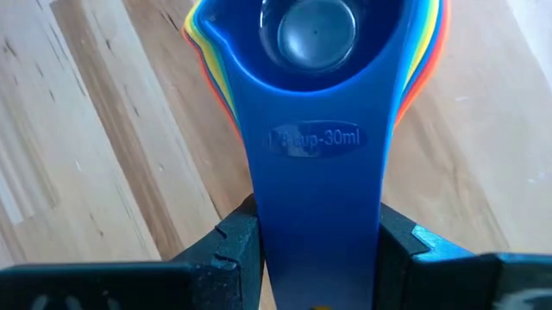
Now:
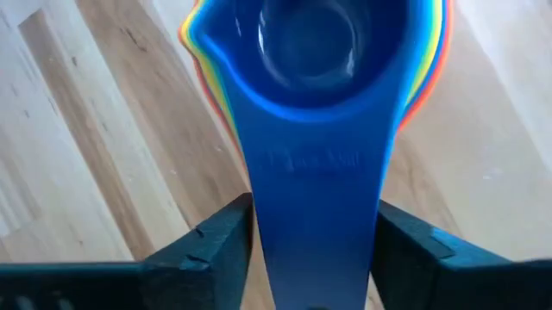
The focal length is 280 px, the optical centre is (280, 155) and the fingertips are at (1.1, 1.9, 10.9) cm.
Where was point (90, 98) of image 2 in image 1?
[123, 83]
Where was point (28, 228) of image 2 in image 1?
[44, 216]
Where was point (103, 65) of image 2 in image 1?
[139, 51]
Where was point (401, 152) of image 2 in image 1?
[446, 151]
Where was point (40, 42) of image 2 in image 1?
[73, 23]
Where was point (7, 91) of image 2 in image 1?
[31, 71]
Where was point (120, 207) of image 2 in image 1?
[147, 198]
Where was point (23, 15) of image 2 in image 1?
out of view
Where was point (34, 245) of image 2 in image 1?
[49, 235]
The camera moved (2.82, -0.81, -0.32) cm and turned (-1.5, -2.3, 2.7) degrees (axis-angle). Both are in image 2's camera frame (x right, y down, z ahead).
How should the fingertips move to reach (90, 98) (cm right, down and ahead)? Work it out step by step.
In image 1: (123, 83)
Lens distortion: small
Without the rotation = (123, 83) rotated by (1.5, 2.3, -2.7) degrees = (133, 84)
Disparity in x = 133 - 90 = 43 px
Pixels from centre = 133 - 280 = -147 px
Depth = (focal length · move right - pixels from centre · move ahead) / disparity = (280 · 2.82 - (-147) · (-0.32)) / 43 = (789.6 - 47.04) / 43 = 742.56 / 43 = 17.3 cm
Right of the camera ≈ -11.9 cm
Down from the camera ≈ -3.6 cm
Offset = (right, down, depth) - fingertips = (-11.9, -3.6, 17.3) - (1.1, 1.9, 10.9) = (-13.0, -5.5, 6.4) cm
Is that point where the fingertips would close? no
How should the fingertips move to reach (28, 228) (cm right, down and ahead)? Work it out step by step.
In image 1: (44, 216)
Lens distortion: small
Without the rotation = (44, 216) rotated by (1.5, 2.3, -2.7) degrees = (67, 217)
Disparity in x = 67 - 28 = 39 px
Pixels from centre = 67 - 280 = -213 px
Depth = (focal length · move right - pixels from centre · move ahead) / disparity = (280 · 2.82 - (-213) · (-0.32)) / 39 = (789.6 - 68.16) / 39 = 721.44 / 39 = 18.5 cm
Right of the camera ≈ -17.0 cm
Down from the camera ≈ 4.9 cm
Offset = (right, down, depth) - fingertips = (-17.0, 4.9, 18.5) - (1.1, 1.9, 10.9) = (-18.1, 3.0, 7.6) cm
Is that point where the fingertips would close? no
